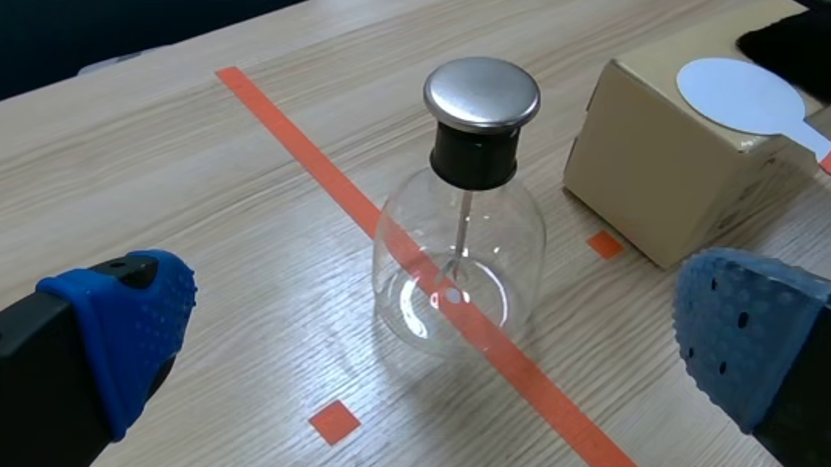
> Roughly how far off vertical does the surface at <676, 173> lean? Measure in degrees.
1°
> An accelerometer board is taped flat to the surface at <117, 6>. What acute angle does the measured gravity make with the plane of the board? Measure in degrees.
29°
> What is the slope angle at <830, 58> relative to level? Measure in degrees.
10°
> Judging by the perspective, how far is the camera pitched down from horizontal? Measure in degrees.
49°
